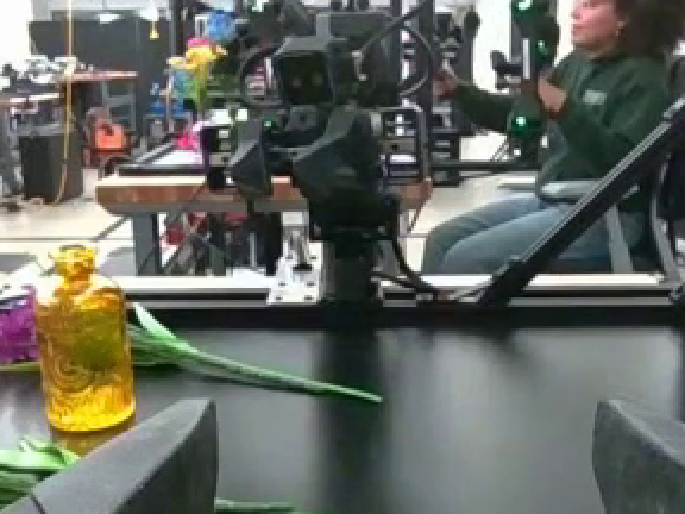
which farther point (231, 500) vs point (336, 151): point (336, 151)
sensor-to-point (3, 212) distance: 4832mm
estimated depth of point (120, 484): 75mm
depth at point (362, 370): 647mm
